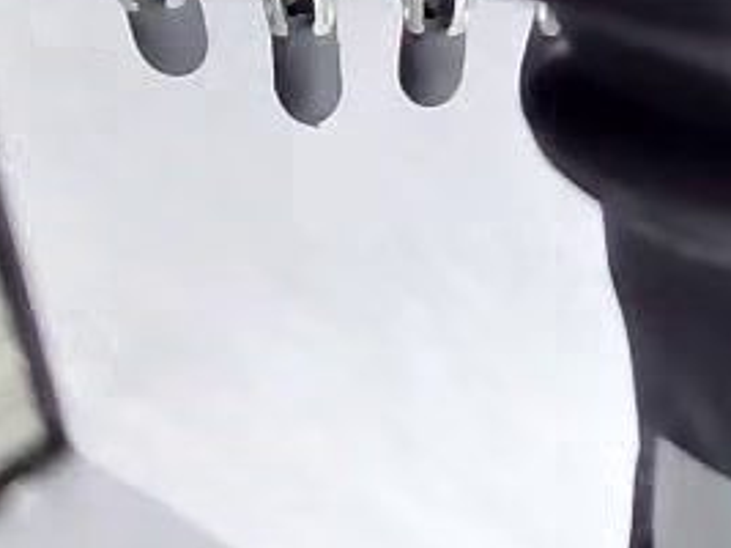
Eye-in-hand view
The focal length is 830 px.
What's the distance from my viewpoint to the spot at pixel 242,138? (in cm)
Close to 68.2 cm.

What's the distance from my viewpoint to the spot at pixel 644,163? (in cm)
Close to 7.3 cm.

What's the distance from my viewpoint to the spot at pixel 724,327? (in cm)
Close to 8.3 cm.

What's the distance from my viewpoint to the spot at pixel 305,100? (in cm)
Close to 19.9 cm.

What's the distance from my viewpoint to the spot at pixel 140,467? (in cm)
Close to 107.4 cm.

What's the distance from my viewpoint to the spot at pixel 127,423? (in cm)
Close to 103.5 cm.

